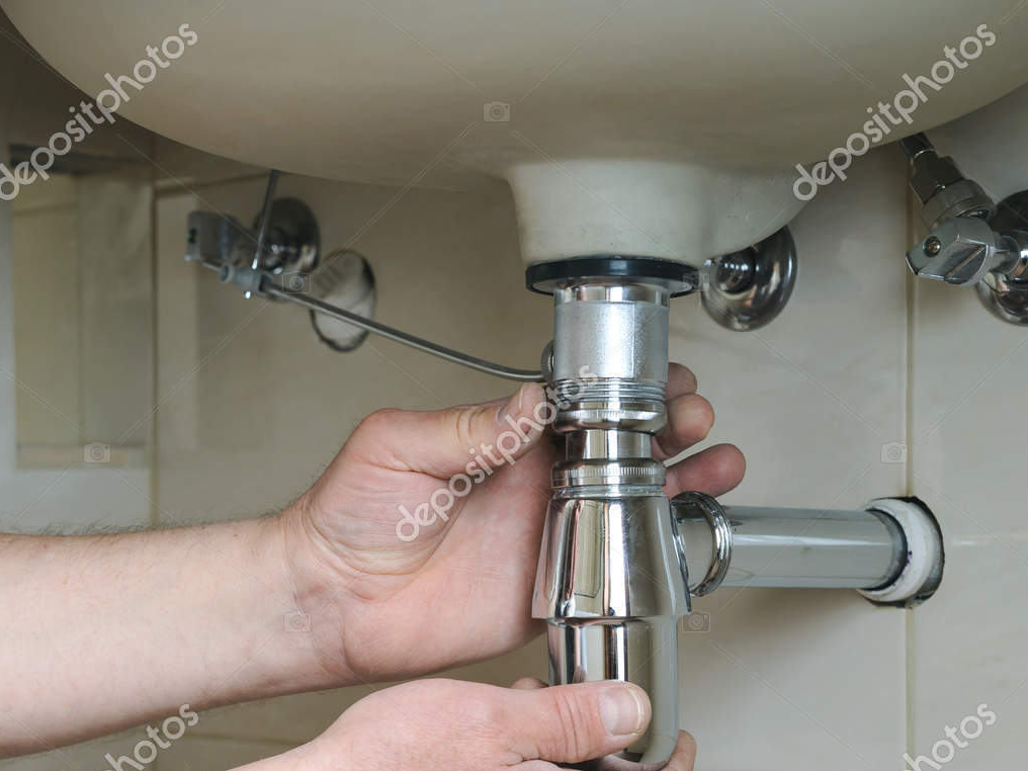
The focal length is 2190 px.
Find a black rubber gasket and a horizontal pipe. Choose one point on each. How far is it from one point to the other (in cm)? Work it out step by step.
Black rubber gasket: at (612, 271), depth ≈ 85.9 cm
Horizontal pipe: at (785, 546), depth ≈ 92.0 cm
Offset in the image plane ≈ 13.2 cm
Depth offset = 92.0 - 85.9 = 6.1 cm
Straight-line distance = √(offset in the image plane² + depth offset²) = √(13.2² + 6.1²) = 14.5 cm
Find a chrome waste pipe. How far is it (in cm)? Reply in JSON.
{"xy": [662, 536], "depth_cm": 86.5}
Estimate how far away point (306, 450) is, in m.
1.236
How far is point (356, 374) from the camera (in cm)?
120.4
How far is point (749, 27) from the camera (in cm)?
75.9
